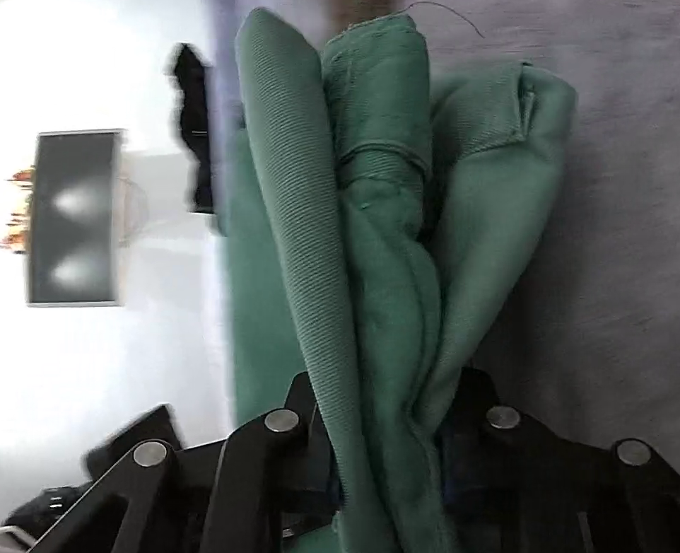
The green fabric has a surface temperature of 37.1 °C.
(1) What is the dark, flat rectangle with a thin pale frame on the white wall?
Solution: A screen, probably a TV
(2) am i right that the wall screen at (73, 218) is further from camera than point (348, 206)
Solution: yes
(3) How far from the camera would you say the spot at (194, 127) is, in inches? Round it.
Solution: 24 inches
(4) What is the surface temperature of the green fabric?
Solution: The green fabric's surface temperature is 37.1 °C.
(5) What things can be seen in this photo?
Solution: Green cloth, black gripper, dark screen, white wall, greyish surface, black items
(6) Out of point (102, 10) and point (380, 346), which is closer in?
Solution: point (380, 346)
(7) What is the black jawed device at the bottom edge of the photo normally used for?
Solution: Gripping and holding objects
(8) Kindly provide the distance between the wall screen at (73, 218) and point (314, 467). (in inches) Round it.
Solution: 73 inches
